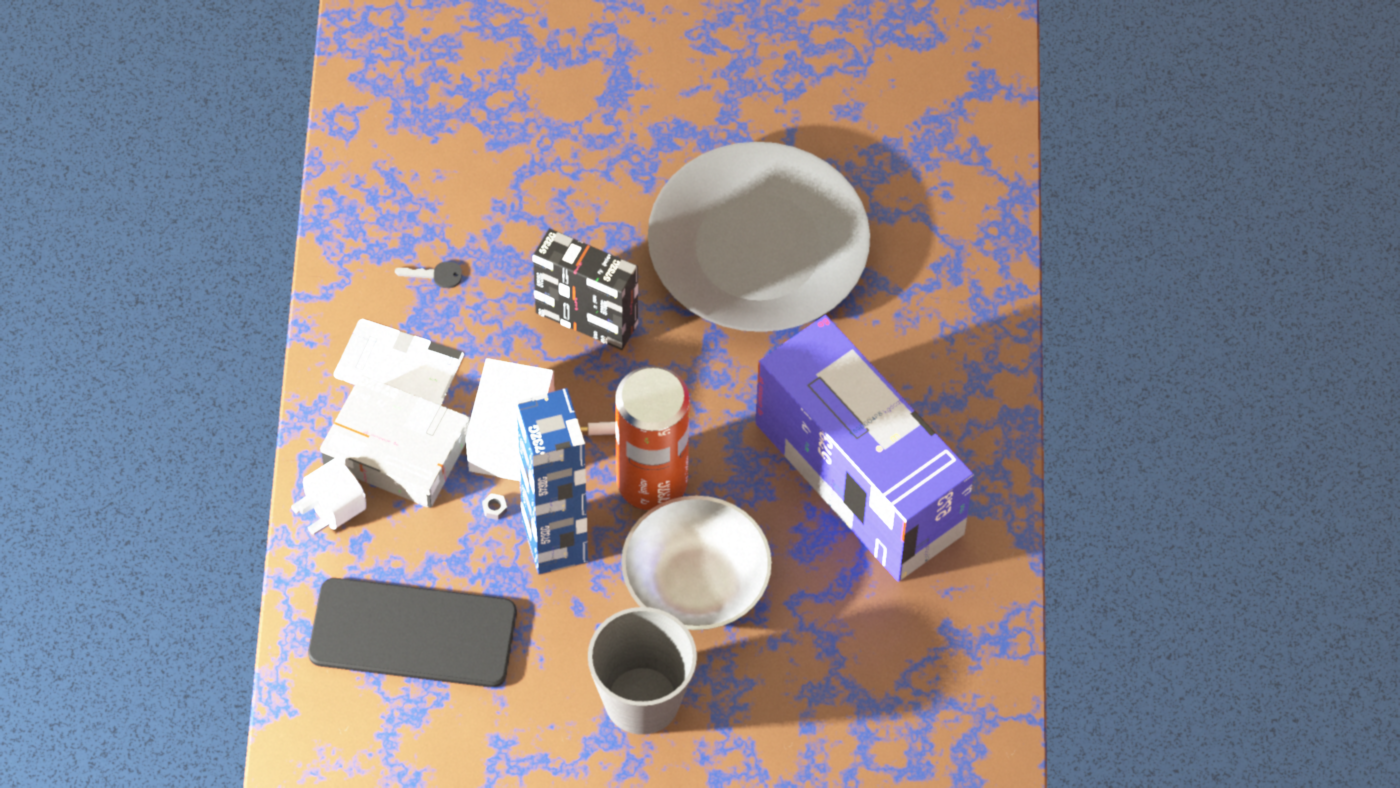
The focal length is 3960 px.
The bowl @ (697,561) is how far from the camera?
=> 293 cm
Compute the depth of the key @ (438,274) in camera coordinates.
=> 305 cm
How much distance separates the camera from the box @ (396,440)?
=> 295 cm
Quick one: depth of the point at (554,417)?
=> 278 cm
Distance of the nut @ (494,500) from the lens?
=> 295 cm
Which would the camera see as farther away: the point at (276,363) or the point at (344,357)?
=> the point at (276,363)
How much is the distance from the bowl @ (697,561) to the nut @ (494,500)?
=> 16 cm
